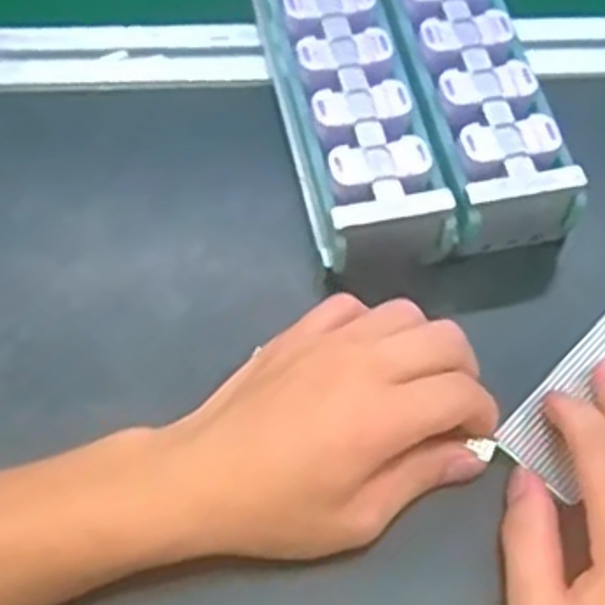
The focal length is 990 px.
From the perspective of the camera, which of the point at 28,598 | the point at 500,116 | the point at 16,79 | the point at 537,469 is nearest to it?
the point at 28,598

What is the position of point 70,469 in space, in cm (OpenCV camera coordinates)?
(-8.2, 5.9, 35.7)

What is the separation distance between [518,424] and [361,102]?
0.521 ft

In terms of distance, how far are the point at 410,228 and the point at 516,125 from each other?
70 mm

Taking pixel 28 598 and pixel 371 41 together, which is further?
pixel 371 41

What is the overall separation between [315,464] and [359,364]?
4.3cm

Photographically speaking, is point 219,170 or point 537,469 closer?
point 537,469

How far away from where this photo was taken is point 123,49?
0.523m

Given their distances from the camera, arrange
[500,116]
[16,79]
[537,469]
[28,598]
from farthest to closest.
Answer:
[16,79]
[500,116]
[537,469]
[28,598]

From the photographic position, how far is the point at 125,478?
35.2 cm

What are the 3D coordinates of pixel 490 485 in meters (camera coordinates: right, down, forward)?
(0.075, 0.073, 0.398)

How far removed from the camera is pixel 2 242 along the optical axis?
0.459 metres

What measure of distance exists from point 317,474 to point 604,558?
0.105 meters

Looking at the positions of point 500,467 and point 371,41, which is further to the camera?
point 371,41

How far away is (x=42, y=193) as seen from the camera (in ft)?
1.545

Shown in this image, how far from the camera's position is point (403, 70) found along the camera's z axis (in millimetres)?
464

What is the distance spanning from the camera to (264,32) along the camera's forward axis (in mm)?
518

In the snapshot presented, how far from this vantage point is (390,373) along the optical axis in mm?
366

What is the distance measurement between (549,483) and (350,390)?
0.096 m

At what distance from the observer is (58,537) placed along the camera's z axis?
34.0 cm

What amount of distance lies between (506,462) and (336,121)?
0.166 metres

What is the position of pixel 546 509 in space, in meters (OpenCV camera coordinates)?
(0.093, 0.079, 0.380)

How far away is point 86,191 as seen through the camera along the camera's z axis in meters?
0.474
